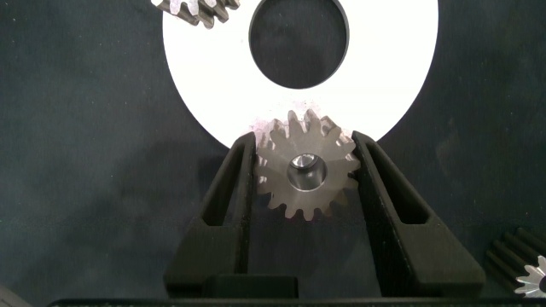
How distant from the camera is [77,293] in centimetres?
19.5

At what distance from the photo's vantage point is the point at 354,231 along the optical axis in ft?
0.58

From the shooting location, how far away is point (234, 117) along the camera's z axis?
0.15 m

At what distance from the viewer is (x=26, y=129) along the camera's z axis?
162mm

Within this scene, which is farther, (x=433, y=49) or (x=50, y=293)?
(x=50, y=293)

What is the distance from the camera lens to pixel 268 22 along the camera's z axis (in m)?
0.14

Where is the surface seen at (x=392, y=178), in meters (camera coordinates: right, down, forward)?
(0.039, 0.008, 0.093)

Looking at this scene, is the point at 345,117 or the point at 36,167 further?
the point at 36,167

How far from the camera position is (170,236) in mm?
180

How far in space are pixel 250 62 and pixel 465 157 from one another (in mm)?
134

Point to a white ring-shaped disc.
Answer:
(213, 77)

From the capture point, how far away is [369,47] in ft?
0.46

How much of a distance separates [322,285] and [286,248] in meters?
0.04

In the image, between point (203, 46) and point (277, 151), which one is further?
point (203, 46)

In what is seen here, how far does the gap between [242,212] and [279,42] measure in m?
0.10

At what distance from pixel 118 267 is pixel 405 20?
0.23 metres

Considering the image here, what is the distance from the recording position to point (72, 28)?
147mm

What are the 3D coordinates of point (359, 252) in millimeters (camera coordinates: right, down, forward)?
(54, 64, 180)
